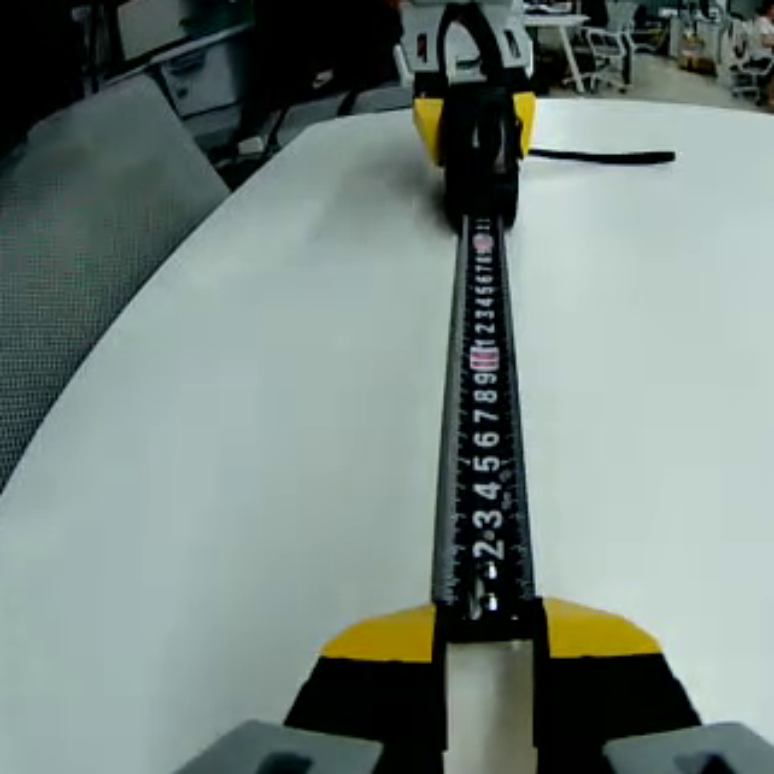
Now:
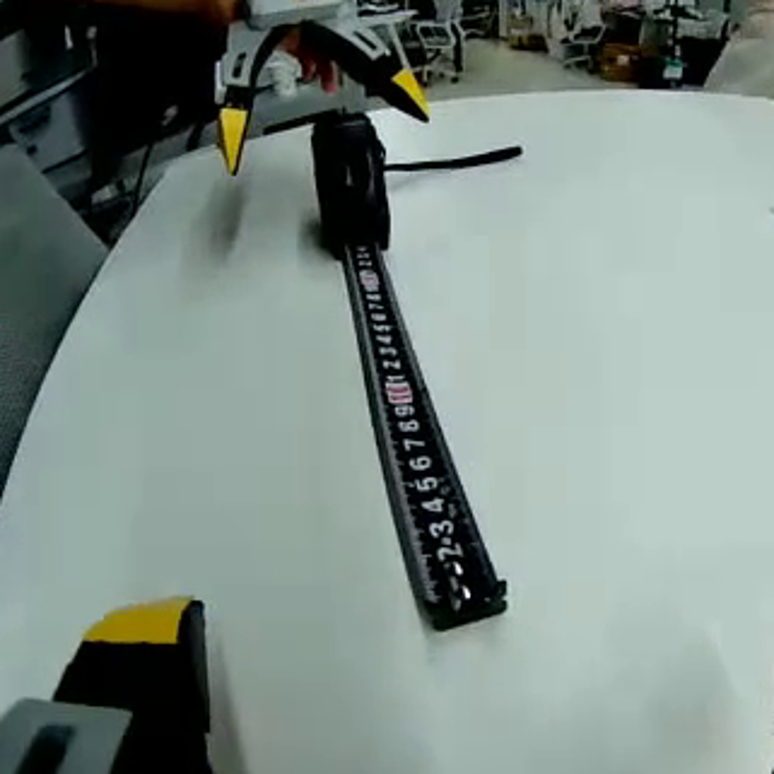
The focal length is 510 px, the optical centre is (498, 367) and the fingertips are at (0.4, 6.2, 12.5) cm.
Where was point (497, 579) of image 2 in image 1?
[534, 595]
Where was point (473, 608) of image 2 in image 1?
[494, 624]
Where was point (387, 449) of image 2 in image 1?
[451, 417]
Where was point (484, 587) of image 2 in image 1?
[516, 600]
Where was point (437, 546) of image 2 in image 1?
[476, 538]
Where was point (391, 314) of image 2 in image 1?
[498, 278]
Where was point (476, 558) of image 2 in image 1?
[517, 564]
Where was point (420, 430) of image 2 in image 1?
[497, 402]
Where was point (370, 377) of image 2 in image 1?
[455, 337]
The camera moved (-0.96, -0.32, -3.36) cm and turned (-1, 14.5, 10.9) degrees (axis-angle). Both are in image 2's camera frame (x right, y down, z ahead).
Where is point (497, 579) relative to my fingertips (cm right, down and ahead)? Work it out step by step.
In image 1: (534, 595)
Lens distortion: too large to triangulate
Depth ~ 15.2 cm
Right of the camera ~ 0.0 cm
Down from the camera ~ 6.7 cm
From the fingertips = (right, down, depth) - fingertips = (0.0, 6.7, 15.2) - (0.4, 6.2, 12.5) = (-0.4, 0.5, 2.7) cm
Between the fingers? no
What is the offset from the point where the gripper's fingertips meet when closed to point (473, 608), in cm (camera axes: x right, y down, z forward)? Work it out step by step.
In image 1: (494, 624)
Lens distortion: too large to triangulate
Depth ~ 14.8 cm
Right of the camera ~ -0.8 cm
Down from the camera ~ 7.6 cm
From the fingertips = (right, down, depth) - fingertips = (-0.8, 7.6, 14.8) - (0.4, 6.2, 12.5) = (-1.2, 1.4, 2.3) cm
Between the fingers? no
